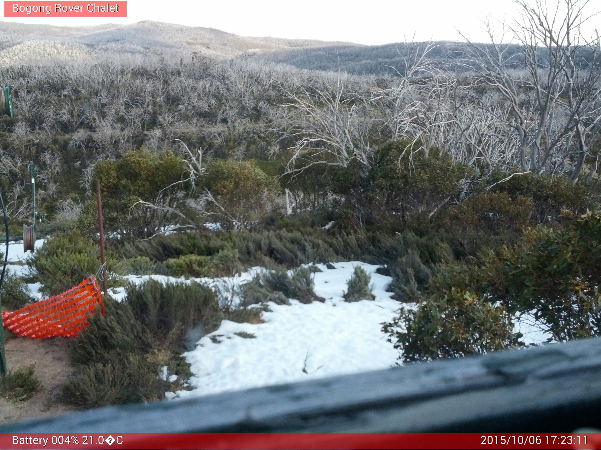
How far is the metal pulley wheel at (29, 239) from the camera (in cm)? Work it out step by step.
Opposite edges: (24, 223), (24, 252)
Actual size ≈ 30.3 cm
Size in the image = 252 − 223 = 29 px
Focal length ≈ 480 px
Distance = focal length × actual size / size in the image = 480 × 30.3 / 29 = 501.5 cm
